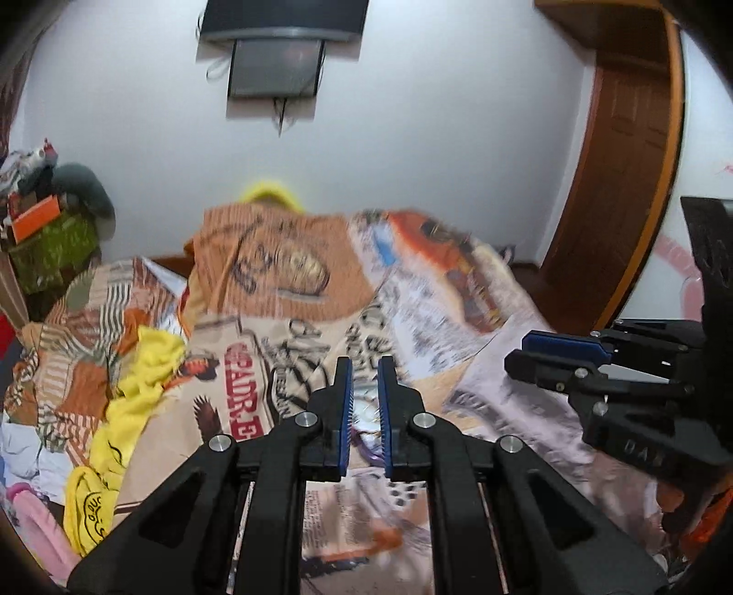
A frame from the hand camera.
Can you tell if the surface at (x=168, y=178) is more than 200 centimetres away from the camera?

no

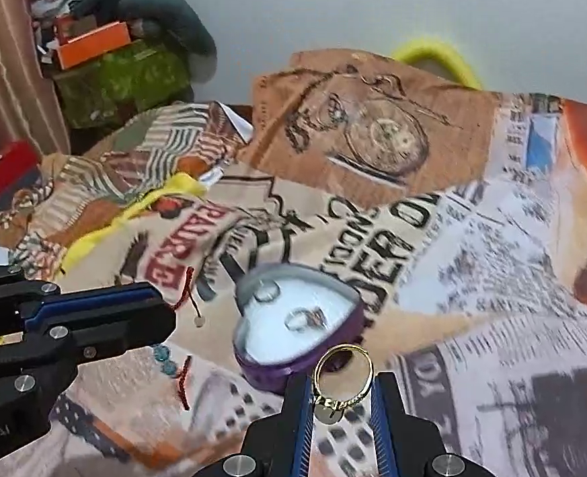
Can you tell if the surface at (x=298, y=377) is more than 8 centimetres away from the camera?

yes

